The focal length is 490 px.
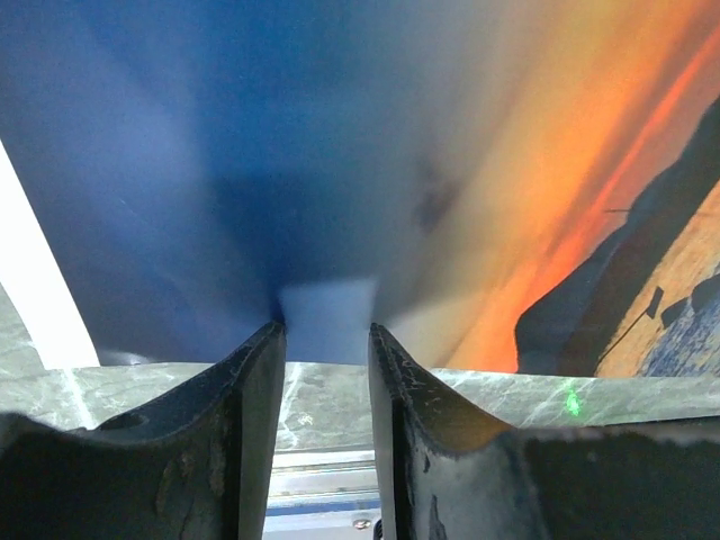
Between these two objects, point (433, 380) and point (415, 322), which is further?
point (415, 322)

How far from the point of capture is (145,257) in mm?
129

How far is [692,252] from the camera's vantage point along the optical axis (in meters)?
0.140

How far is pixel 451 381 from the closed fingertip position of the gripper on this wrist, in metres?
0.065

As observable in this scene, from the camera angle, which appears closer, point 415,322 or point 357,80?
point 357,80

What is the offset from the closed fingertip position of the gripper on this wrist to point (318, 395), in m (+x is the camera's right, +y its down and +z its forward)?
(-0.005, 0.031, 0.040)

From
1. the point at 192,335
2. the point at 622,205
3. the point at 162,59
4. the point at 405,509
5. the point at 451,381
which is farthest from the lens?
the point at 451,381

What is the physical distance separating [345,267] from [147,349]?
0.076m

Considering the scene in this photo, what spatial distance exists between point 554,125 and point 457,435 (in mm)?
75

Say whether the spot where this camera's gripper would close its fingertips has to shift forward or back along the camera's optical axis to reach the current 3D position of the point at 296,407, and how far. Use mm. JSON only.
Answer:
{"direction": "forward", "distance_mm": 47}

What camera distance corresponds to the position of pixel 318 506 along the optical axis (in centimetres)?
26.3

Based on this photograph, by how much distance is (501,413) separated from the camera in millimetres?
207

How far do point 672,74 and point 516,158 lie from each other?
0.034m

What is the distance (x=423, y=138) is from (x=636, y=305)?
0.096m

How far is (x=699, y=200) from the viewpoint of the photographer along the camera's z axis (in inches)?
4.98

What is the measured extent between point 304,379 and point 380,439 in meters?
0.087

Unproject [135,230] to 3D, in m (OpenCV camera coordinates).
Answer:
(-0.058, -0.010, 0.123)

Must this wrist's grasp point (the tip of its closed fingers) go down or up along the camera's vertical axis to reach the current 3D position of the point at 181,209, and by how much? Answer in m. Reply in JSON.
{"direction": "up", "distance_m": 0.033}

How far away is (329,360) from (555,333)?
0.077m

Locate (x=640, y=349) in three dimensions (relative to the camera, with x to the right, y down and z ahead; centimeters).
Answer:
(9.9, 2.8, 17.4)

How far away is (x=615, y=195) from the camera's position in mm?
124

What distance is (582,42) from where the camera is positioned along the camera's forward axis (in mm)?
97

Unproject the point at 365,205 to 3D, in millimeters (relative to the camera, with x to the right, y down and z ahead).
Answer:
(1, -16, 120)

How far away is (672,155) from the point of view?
11.6 cm

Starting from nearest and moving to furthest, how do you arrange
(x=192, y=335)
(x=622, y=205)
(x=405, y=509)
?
1. (x=405, y=509)
2. (x=622, y=205)
3. (x=192, y=335)

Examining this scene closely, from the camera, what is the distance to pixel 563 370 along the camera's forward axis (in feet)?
0.591

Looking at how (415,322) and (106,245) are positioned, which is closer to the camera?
(106,245)
